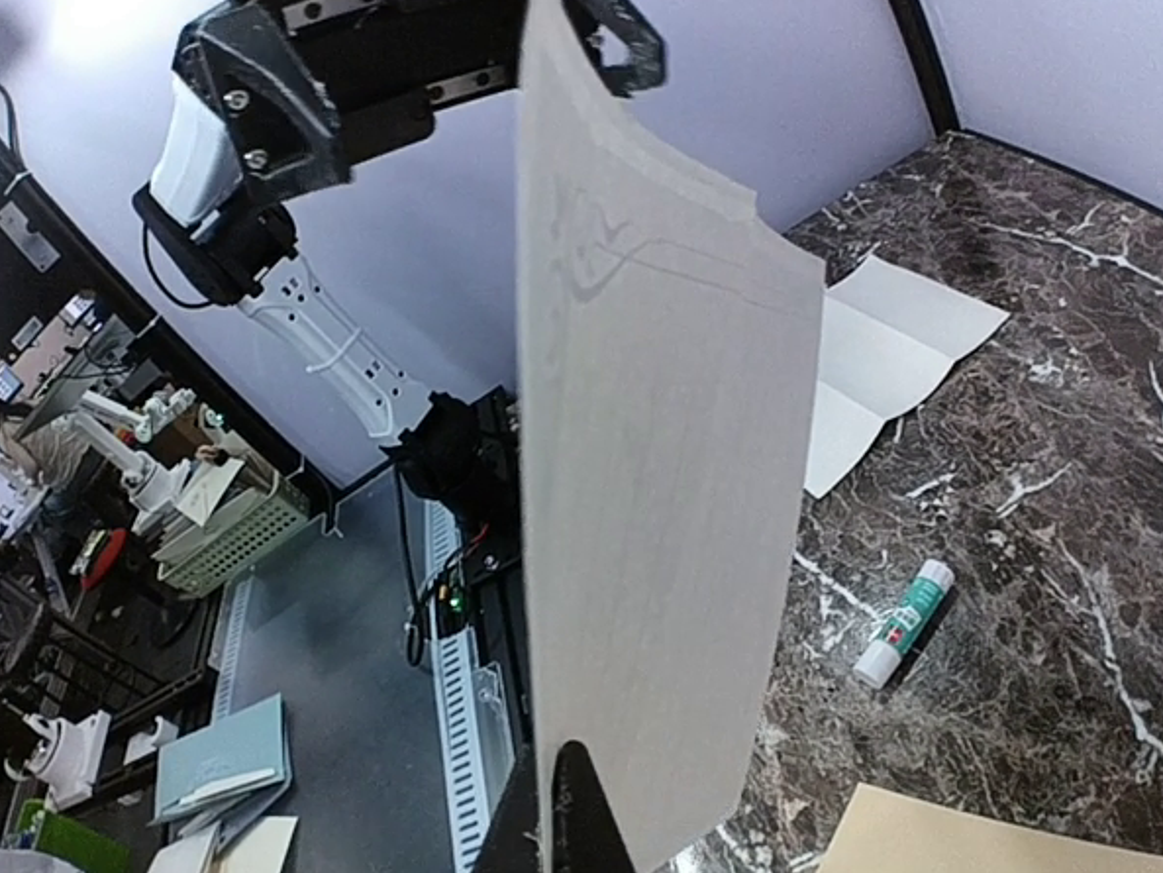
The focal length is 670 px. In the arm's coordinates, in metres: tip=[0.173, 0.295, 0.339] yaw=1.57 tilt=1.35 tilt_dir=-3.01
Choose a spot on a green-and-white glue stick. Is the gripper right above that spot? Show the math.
Green-and-white glue stick: pixel (932, 583)
Where the gripper would land: below the picture
Gap right in the picture ~ 0.099 m
Gap up in the picture ~ 0.183 m
Picture right, in the arm's axes = (cos(yaw), sin(yaw)) = (cos(1.57), sin(1.57)) = (0.001, 1.000)
Picture up, in the arm's axes = (-sin(yaw), cos(yaw)) = (-1.000, 0.001)
Move = gap right * picture right + gap up * picture up = 0.099 * (0.001, 1.000) + 0.183 * (-1.000, 0.001) = (-0.183, 0.099) m
Goal = tip + move = (0.173, 0.295) + (-0.183, 0.099) = (-0.010, 0.394) m
Distance to move = sqrt((-0.183)**2 + 0.099**2) = 0.208 m
Lined up (within 0.02 m)? 0.208 >= 0.02, so no
